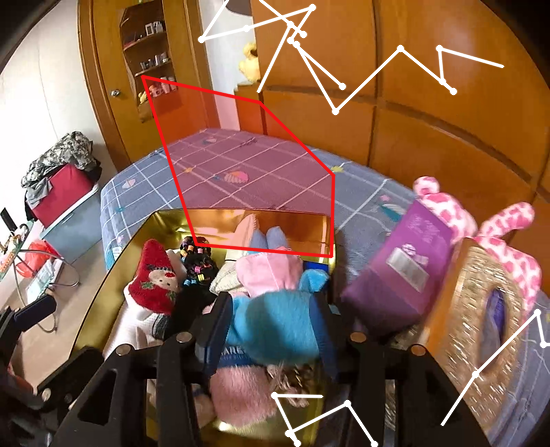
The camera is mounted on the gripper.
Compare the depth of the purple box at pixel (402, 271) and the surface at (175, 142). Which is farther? surface at (175, 142)
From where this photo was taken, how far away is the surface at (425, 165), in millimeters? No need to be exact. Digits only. 333
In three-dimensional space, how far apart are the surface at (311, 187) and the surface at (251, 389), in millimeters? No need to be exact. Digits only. 344
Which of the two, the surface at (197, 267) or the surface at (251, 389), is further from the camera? surface at (197, 267)
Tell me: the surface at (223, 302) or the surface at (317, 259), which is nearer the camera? surface at (223, 302)
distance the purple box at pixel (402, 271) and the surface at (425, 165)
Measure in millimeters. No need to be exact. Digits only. 351
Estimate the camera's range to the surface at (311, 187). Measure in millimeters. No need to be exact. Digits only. 386
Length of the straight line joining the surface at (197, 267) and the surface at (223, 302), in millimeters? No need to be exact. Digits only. 131
